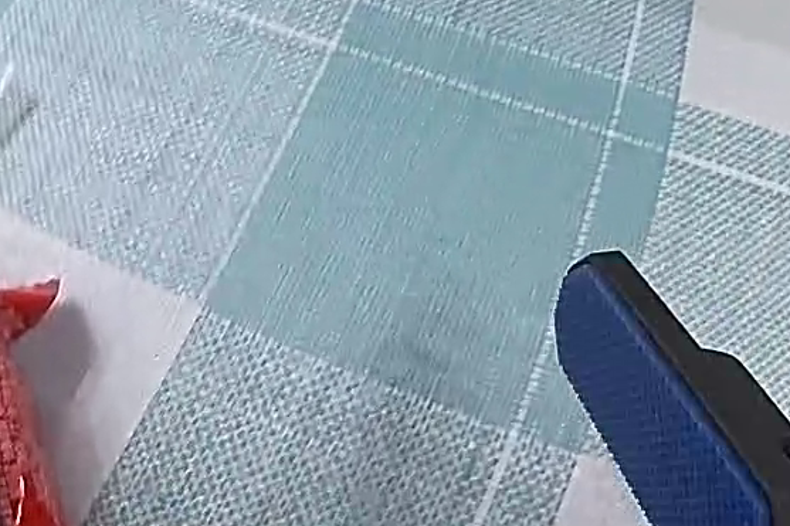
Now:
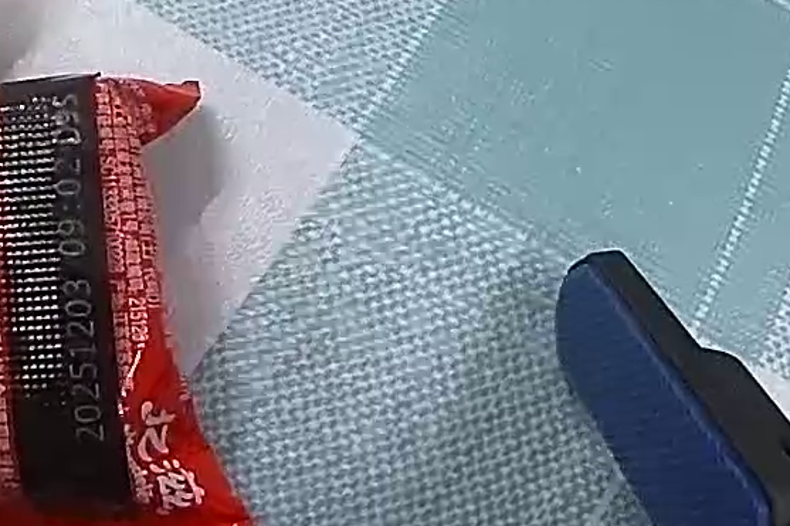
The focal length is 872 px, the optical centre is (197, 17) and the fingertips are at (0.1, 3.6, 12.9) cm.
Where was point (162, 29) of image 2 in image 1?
[33, 236]
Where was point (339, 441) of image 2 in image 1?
out of view
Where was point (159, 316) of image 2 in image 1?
[31, 477]
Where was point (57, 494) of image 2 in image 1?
out of view
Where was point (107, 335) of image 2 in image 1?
out of view
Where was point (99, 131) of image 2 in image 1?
out of view
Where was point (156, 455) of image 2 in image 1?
out of view
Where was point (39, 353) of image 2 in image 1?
out of view
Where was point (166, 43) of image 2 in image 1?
[37, 248]
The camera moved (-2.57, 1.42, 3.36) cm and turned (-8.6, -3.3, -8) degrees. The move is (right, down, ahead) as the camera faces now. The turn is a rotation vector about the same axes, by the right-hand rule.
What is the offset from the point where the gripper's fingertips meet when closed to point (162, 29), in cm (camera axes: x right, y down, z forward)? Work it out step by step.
Match in image 1: (33, 236)
Lens distortion: too large to triangulate
Depth ≈ 17.7 cm
Right of the camera = (x - centre x) × depth / focal length = (162 - 197) × 17.7 / 872 = -0.7 cm
Down from the camera = (y - centre y) × depth / focal length = (29 - 17) × 17.7 / 872 = 0.2 cm
From the fingertips = (right, down, depth) - fingertips = (-0.7, 0.2, 17.7) - (0.1, 3.6, 12.9) = (-0.8, -3.4, 4.8) cm
Would closing now pinch that exact spot? no
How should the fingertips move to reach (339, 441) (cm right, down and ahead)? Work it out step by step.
Match in image 1: out of view, so can't triangulate
Depth ≈ 13.4 cm
Right of the camera ≈ 2.4 cm
Down from the camera ≈ 7.2 cm
From the fingertips = (right, down, depth) - fingertips = (2.4, 7.2, 13.4) - (0.1, 3.6, 12.9) = (2.3, 3.6, 0.5) cm
Would closing now pinch that exact spot? no
